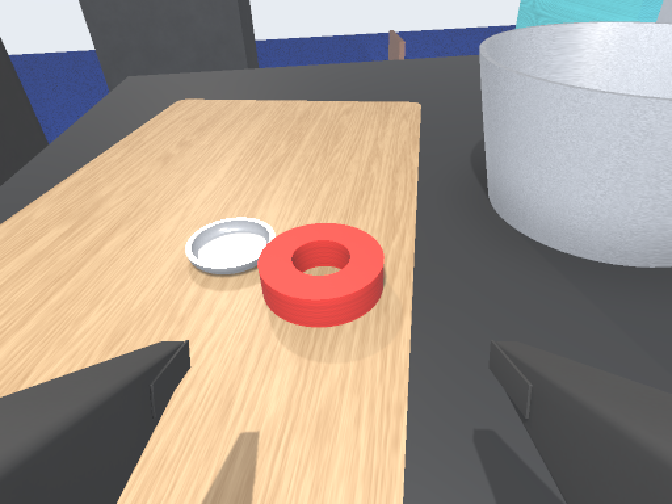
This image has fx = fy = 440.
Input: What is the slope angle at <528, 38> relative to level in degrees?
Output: 79
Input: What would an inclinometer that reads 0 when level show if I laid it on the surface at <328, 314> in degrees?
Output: 90
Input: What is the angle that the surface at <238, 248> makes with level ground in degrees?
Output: 0
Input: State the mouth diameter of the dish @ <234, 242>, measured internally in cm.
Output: 4.8
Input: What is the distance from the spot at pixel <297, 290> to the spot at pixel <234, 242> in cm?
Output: 8.5
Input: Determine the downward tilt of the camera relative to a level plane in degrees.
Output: 36
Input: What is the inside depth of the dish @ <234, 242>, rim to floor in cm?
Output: 0.6
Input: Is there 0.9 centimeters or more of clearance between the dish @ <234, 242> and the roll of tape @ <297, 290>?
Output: No
